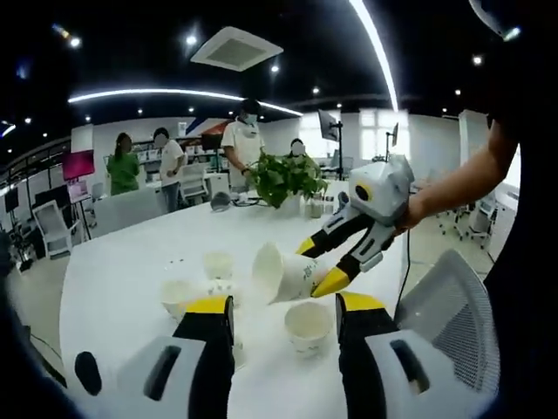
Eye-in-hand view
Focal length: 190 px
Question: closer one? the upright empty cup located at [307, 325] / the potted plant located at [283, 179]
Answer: The upright empty cup, by the look of it.

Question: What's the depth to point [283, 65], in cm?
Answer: Approximately 289.7 cm.

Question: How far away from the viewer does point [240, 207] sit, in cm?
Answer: Around 110.9 cm.

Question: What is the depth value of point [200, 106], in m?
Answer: Point [200, 106] sits about 4.675 m away.

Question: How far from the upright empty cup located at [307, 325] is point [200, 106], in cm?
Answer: About 615.8 cm apart.

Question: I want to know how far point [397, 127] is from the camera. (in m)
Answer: 2.304 m, roughly.

